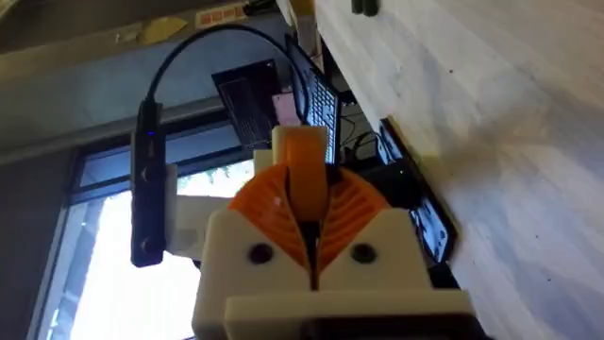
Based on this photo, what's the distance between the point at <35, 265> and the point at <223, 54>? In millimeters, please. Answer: 2490 mm
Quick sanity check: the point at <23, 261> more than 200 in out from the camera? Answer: Nope
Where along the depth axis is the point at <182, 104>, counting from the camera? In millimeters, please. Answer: 3646 mm
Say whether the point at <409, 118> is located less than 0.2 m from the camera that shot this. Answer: Nope
